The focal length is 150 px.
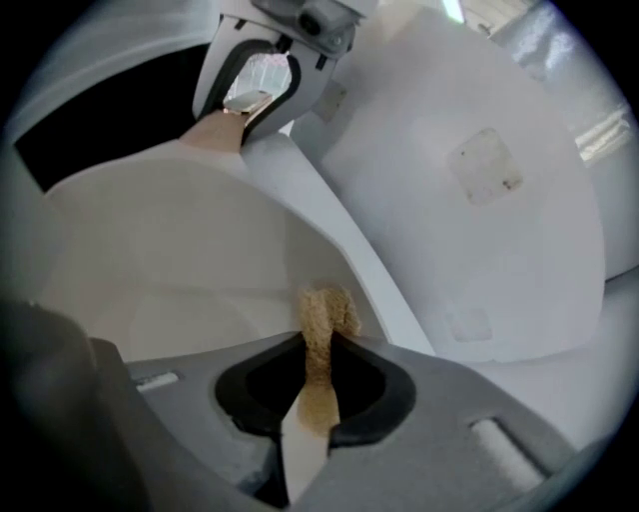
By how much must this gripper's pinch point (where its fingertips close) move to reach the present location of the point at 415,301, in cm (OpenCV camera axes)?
(14.5, 1.4, 8.9)

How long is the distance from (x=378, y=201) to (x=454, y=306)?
0.573 feet

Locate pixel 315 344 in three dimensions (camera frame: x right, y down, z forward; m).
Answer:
(-0.005, 0.062, 0.097)

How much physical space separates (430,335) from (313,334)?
0.21 m

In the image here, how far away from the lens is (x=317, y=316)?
0.338 ft

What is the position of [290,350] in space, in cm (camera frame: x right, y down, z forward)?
(-1.9, 5.6, 7.9)

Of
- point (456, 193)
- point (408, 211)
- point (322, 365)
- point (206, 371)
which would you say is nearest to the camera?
point (206, 371)

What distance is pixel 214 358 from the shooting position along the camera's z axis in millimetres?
55

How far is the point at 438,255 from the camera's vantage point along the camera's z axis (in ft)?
0.52

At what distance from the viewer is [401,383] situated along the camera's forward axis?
0.146 ft

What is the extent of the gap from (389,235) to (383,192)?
57 mm

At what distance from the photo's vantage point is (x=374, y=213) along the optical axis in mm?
196

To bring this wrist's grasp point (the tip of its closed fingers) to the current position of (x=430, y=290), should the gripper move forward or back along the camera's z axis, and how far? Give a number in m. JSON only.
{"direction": "forward", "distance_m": 0.069}

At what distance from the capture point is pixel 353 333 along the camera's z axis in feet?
0.35

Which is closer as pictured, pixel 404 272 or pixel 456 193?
pixel 456 193

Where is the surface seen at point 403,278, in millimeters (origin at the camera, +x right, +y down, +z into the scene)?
(117, 32, 199)

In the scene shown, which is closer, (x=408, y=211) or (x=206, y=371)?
(x=206, y=371)

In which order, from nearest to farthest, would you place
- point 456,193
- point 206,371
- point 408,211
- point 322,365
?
point 206,371 → point 322,365 → point 456,193 → point 408,211

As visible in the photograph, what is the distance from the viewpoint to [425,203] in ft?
0.49

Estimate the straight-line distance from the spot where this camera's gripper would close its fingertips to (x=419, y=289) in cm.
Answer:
16.5

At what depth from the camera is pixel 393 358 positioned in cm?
6.3

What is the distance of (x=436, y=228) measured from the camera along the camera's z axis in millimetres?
150

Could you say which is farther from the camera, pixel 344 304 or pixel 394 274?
pixel 394 274

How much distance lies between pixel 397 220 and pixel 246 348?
20.1cm

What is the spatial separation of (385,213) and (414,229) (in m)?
0.04

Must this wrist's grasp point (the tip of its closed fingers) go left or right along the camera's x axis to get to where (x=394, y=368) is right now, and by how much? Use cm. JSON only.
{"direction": "right", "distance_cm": 4.0}

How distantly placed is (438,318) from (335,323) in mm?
177
